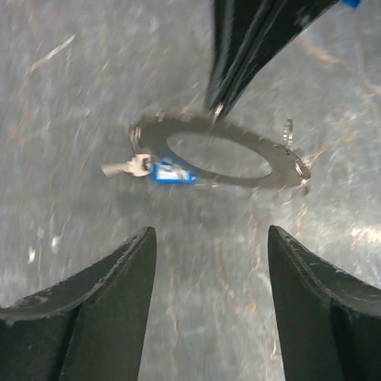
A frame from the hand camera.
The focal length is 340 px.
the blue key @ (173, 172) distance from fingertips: 204 millimeters
